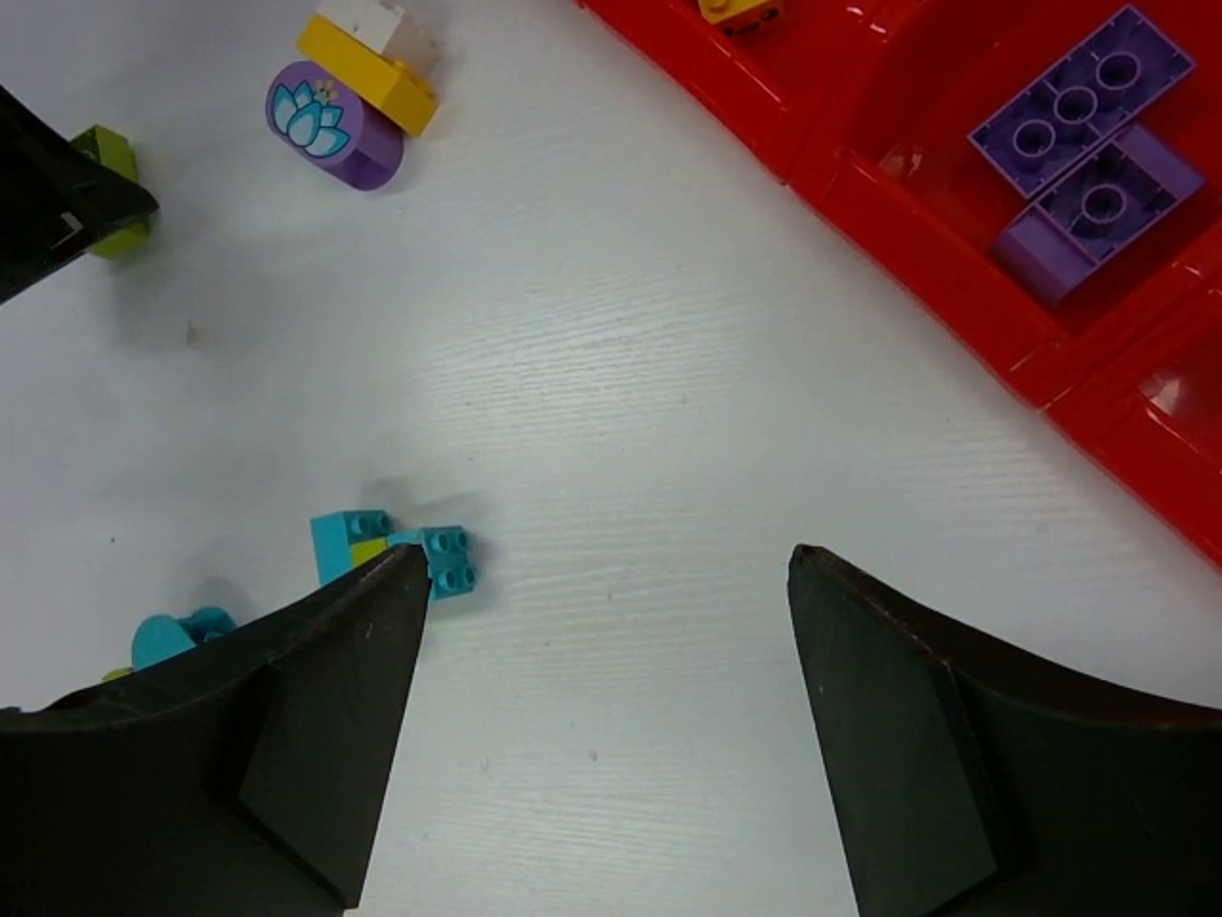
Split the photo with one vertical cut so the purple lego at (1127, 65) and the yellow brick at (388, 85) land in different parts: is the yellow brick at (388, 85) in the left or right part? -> Left
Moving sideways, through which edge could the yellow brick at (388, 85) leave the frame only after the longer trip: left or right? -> Right
